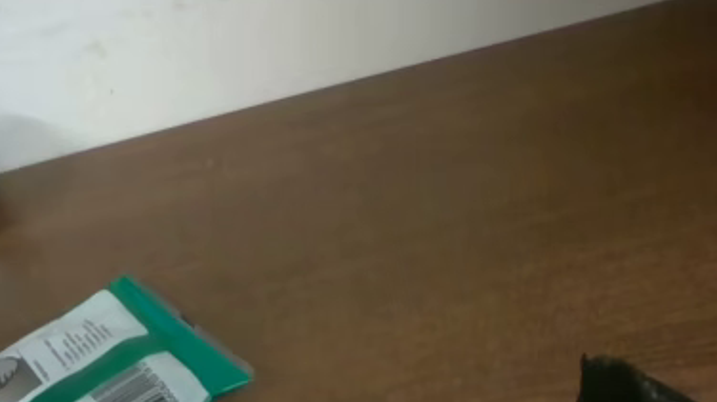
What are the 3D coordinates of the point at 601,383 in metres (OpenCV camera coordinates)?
(0.034, 0.026, 0.096)

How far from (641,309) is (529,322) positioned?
0.179 feet

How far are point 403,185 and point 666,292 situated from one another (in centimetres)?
18.0

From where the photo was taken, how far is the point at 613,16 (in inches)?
26.63

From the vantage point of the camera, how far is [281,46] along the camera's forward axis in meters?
0.601

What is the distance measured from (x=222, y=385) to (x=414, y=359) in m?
0.098

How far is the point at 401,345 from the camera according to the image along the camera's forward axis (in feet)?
1.103

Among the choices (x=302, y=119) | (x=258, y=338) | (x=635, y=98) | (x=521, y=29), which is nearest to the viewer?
(x=258, y=338)

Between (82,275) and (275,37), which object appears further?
(275,37)

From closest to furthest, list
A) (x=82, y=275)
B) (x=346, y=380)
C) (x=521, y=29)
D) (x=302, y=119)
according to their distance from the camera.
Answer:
(x=346, y=380) < (x=82, y=275) < (x=302, y=119) < (x=521, y=29)

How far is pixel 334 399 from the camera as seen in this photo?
313 mm

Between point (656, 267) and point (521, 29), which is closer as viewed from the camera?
point (656, 267)

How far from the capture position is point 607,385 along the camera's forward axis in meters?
0.095

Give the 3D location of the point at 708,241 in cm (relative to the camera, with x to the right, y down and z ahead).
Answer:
(18.9, 2.1, 37.6)

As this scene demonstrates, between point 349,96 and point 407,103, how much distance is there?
0.206 feet

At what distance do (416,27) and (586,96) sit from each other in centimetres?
17.9

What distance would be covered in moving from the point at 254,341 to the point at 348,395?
6.6cm

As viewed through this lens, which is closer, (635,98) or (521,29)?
(635,98)

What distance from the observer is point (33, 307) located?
398mm

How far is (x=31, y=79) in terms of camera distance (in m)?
0.549

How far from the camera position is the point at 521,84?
0.572 metres

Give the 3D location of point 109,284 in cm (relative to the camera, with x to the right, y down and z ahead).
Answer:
(-16.1, 5.5, 38.6)

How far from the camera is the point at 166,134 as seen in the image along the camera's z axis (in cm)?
60.2
